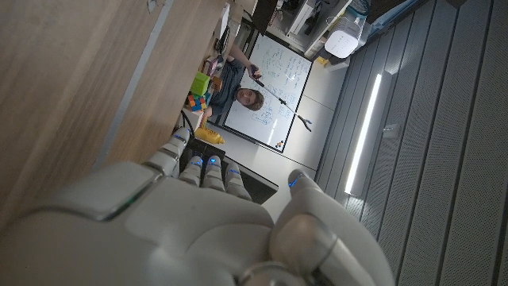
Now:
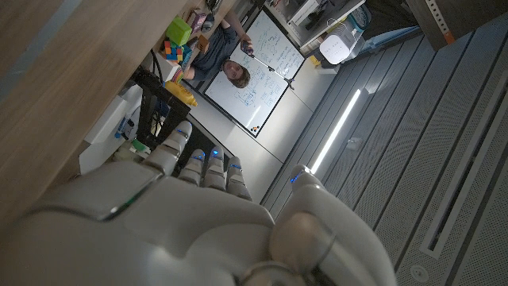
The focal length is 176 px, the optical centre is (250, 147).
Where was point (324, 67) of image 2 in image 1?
[333, 64]
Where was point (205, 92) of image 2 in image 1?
[225, 123]
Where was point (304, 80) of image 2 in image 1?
[316, 82]
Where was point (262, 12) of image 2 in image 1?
[260, 34]
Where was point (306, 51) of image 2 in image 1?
[311, 54]
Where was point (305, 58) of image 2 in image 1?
[312, 61]
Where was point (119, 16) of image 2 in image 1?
[157, 96]
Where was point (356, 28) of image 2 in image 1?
[359, 17]
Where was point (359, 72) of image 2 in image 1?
[373, 57]
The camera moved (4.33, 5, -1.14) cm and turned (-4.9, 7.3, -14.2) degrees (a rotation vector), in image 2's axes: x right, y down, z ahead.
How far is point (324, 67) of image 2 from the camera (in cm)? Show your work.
Match in image 1: (333, 64)
Lens distortion: small, but non-square pixels can throw off triangulation
Estimated depth ~ 247.8 cm
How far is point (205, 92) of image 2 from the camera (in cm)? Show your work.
Match in image 1: (225, 123)
Lens distortion: small
Without the rotation = (225, 123) rotated by (4.9, -7.3, 14.2) degrees = (210, 98)
Shift in y = 98 - 92 = 6 px, too small to triangulate
Estimated depth ~ 188.6 cm
